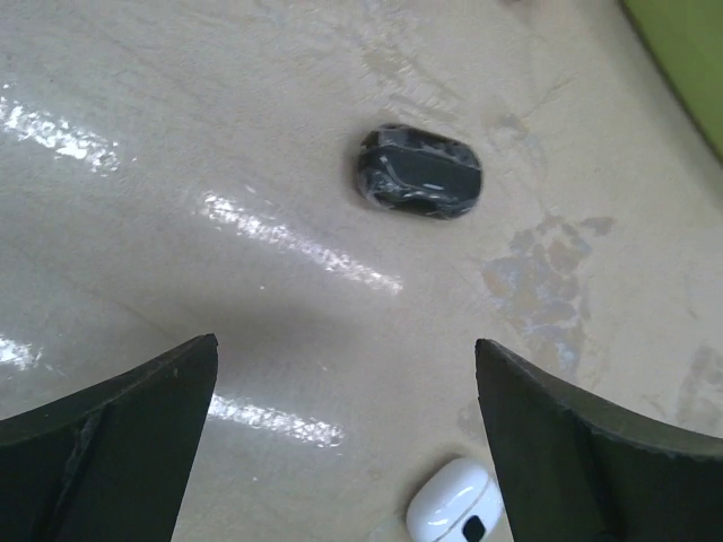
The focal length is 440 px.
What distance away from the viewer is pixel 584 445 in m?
0.07

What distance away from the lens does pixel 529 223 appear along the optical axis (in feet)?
0.86

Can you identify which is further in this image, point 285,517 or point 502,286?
point 502,286

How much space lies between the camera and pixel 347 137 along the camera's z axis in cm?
20.8

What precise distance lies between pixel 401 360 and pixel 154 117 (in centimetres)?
15.8

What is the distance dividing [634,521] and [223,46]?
20.2 centimetres

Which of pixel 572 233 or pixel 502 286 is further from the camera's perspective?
pixel 572 233

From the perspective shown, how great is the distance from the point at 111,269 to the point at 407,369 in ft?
0.47

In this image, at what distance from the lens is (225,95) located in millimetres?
183

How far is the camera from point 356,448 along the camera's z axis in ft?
0.73

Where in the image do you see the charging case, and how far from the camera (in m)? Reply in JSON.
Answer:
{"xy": [452, 501], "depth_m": 0.222}

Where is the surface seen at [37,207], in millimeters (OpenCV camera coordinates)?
(-120, -24, 158)

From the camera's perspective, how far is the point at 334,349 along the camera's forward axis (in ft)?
0.70

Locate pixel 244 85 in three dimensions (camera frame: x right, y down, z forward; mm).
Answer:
(-53, -81, 186)

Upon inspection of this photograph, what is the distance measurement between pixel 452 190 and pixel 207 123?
0.366ft

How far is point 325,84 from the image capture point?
20.2 cm

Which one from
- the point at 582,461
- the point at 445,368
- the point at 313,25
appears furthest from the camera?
the point at 445,368

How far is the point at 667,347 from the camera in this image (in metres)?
0.33
